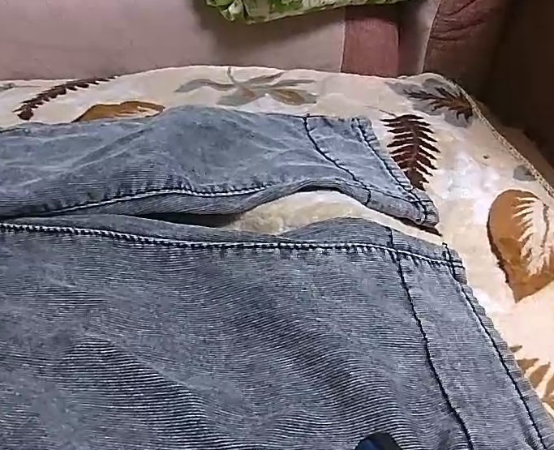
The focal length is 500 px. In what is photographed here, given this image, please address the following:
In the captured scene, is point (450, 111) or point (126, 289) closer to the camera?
point (126, 289)

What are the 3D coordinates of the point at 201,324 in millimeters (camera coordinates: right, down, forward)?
(-36, 49, 239)

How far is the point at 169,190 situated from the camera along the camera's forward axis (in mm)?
291

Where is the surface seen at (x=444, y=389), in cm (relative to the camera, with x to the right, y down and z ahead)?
(8.4, 7.4, 22.1)

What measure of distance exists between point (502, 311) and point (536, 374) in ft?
0.172

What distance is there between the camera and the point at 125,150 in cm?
29.5

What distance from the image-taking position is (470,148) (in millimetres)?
507

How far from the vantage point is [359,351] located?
228 millimetres

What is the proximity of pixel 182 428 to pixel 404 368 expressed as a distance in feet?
0.354

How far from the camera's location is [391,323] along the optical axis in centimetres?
24.5

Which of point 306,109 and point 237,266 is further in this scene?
point 306,109

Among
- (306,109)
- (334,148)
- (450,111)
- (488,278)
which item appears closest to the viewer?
(488,278)

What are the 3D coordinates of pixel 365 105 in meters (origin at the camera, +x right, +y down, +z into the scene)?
(0.105, -0.136, 0.556)

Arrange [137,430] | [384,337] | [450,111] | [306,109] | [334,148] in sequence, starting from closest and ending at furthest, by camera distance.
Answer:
1. [137,430]
2. [384,337]
3. [334,148]
4. [306,109]
5. [450,111]

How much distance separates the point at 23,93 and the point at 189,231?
1.162 feet

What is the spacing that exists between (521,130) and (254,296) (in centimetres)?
52.8

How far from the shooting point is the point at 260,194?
31.9 cm

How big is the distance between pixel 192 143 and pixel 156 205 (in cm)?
6.2

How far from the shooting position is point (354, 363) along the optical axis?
0.223 meters

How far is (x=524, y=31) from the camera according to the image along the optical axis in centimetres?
64.2

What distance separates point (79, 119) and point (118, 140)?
0.509ft

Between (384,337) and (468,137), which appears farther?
(468,137)

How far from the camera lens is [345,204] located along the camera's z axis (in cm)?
30.4
